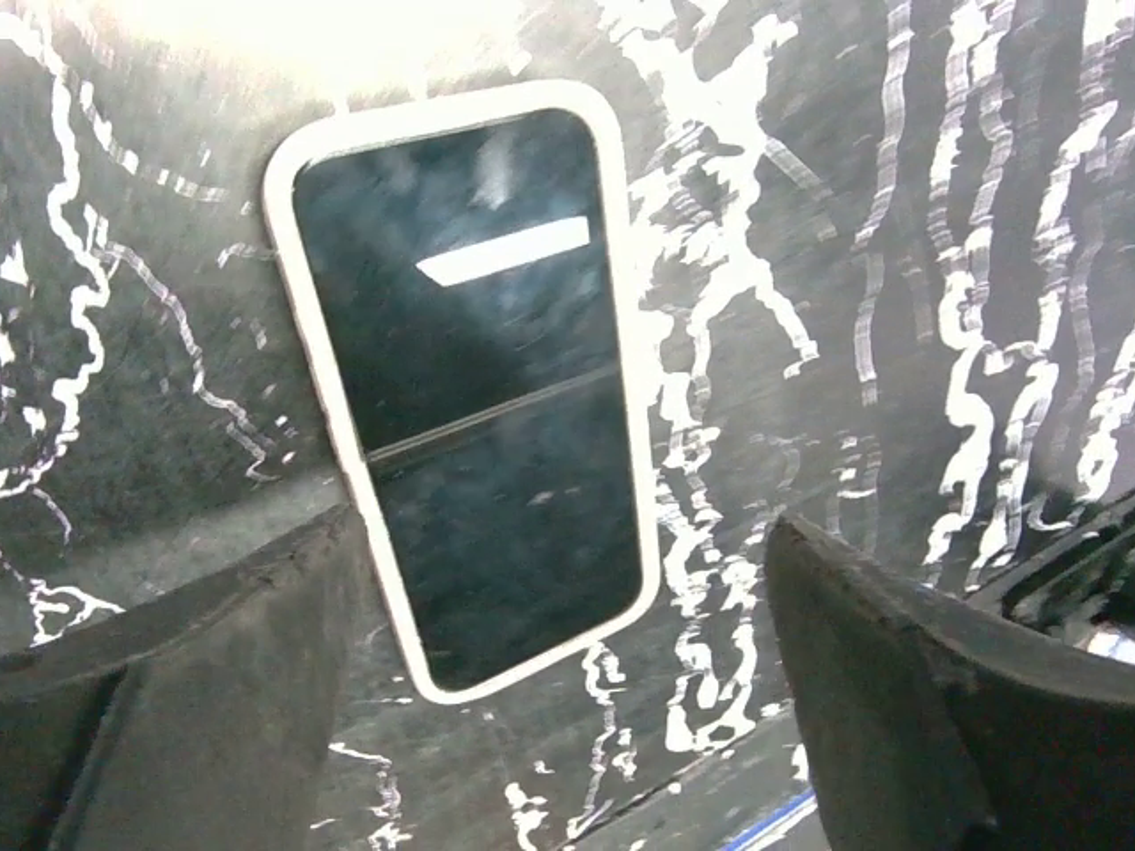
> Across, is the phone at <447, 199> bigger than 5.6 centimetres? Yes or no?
yes
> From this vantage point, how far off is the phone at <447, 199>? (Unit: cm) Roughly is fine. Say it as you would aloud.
sixteen centimetres
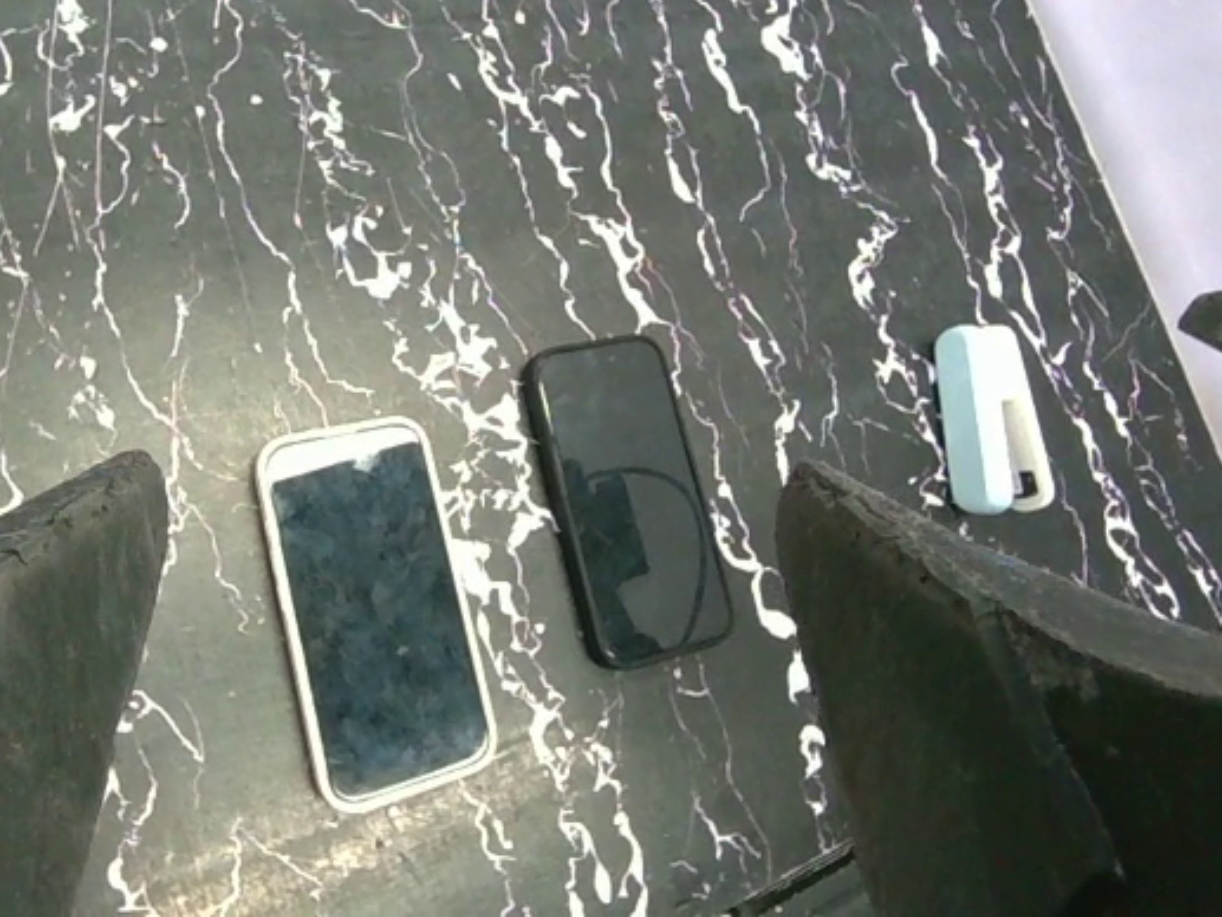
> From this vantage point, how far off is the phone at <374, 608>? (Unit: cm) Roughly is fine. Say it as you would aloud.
forty-two centimetres
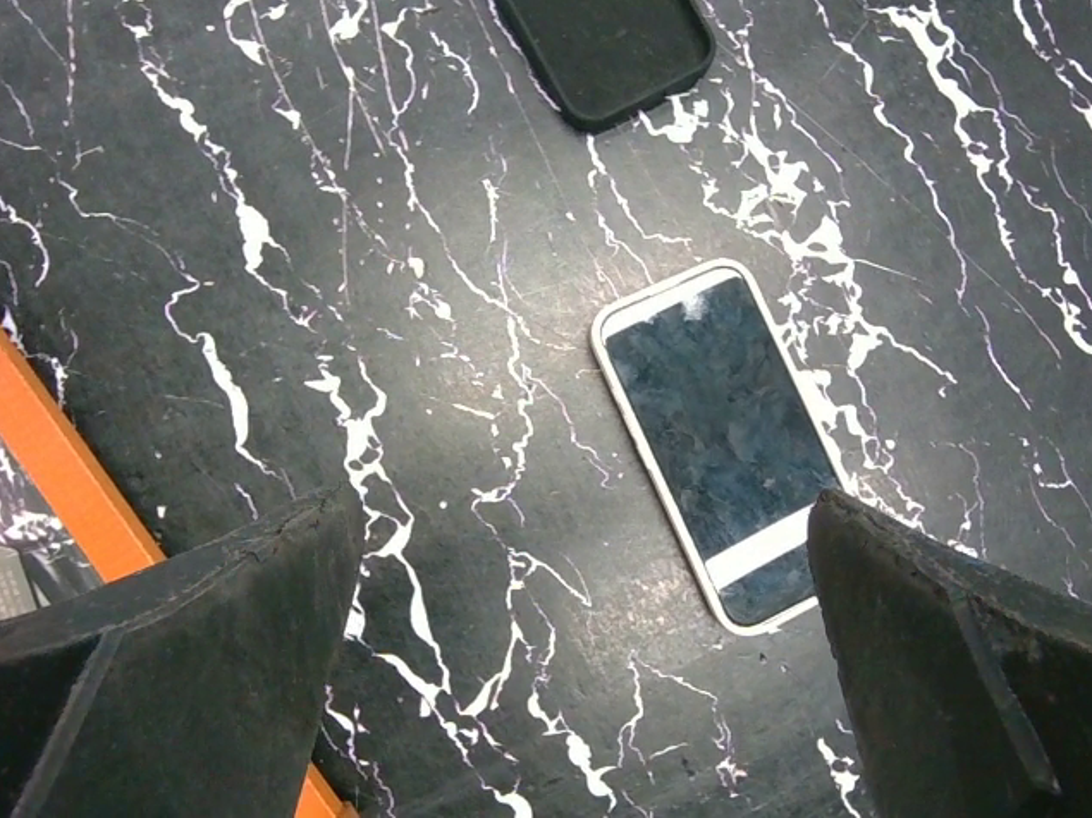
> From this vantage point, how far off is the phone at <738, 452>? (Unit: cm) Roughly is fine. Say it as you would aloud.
thirty-one centimetres
